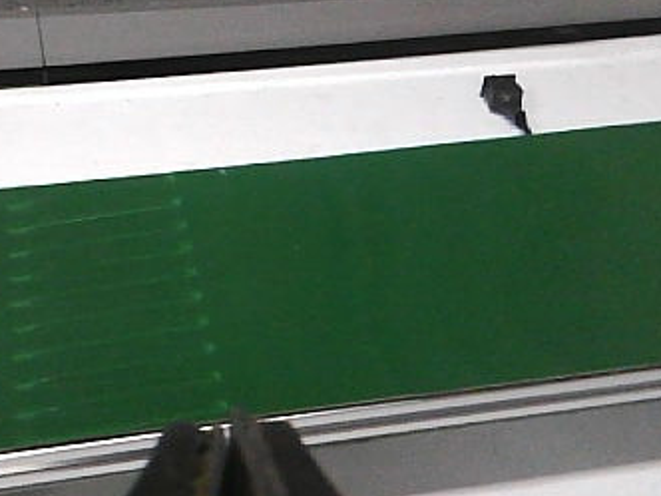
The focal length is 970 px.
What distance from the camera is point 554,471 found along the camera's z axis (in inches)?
17.71

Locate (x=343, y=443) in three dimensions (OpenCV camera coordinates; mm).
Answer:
(5, 78, 390)

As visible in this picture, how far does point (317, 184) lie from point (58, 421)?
0.569ft

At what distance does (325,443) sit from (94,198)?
159mm

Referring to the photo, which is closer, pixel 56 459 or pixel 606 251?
pixel 56 459

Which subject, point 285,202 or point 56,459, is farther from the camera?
point 285,202

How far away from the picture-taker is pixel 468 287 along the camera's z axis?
427 millimetres

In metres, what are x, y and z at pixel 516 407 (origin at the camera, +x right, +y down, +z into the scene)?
(0.074, 0.064, 0.400)

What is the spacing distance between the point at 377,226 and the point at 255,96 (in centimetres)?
21.2

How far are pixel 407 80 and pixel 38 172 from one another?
25.0 centimetres

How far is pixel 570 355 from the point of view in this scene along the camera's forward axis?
40.5 centimetres

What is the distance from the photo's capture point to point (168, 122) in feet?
1.980

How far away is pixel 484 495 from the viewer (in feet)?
1.434

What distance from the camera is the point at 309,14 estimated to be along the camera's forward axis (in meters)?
0.639

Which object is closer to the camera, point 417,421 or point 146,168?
point 417,421

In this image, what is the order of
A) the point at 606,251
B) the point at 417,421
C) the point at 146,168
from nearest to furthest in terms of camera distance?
the point at 417,421 < the point at 606,251 < the point at 146,168

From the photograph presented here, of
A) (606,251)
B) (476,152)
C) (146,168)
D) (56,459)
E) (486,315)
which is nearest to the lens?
(56,459)

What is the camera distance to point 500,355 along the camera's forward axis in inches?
15.79

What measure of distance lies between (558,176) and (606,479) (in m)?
0.142

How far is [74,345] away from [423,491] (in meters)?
0.166

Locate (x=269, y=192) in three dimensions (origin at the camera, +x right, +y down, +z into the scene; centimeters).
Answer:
(-2.9, -2.6, 46.1)

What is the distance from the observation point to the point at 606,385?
0.404 metres

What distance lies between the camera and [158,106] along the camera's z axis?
61.4 cm
